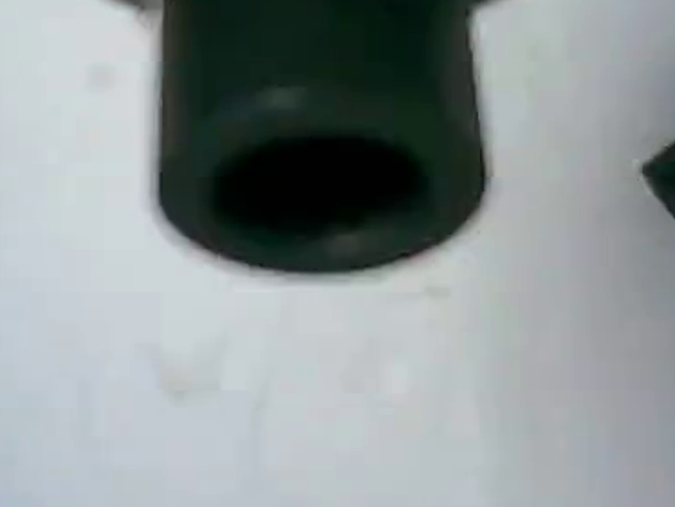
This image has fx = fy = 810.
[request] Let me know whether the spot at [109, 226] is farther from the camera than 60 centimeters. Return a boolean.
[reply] false
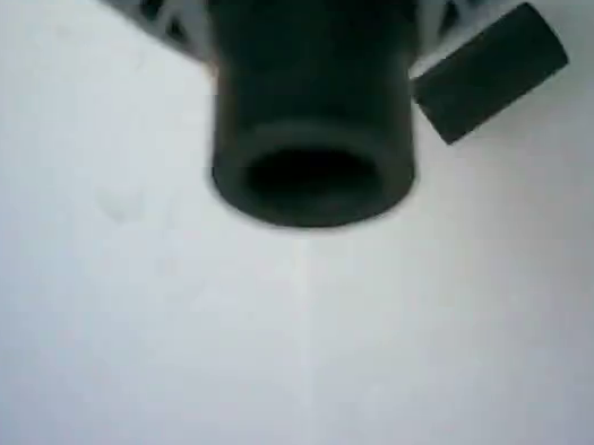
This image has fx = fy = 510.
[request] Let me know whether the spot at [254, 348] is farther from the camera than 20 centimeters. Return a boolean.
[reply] true
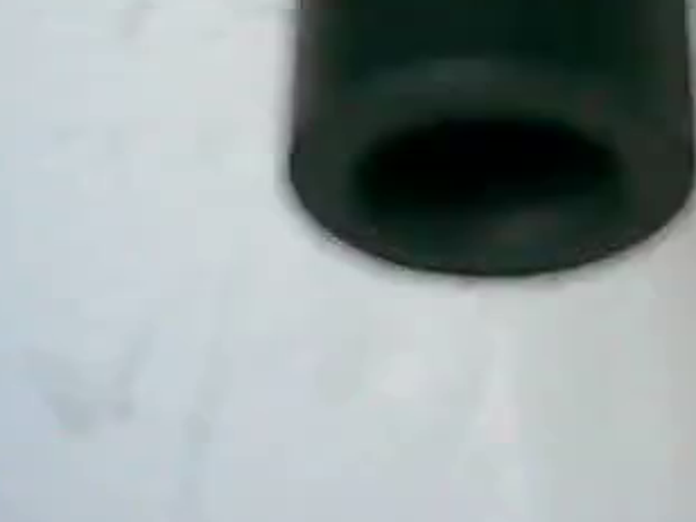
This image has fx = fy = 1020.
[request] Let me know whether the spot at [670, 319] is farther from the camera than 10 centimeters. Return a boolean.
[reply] true
